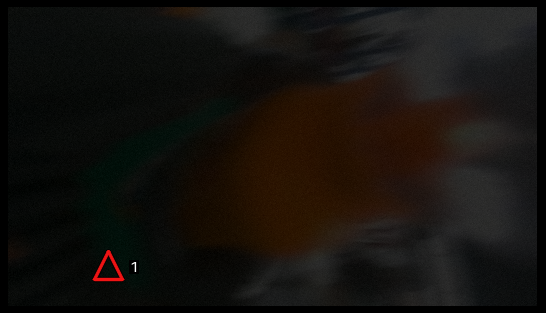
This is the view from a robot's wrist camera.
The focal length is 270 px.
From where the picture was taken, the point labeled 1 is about 37.1cm away.
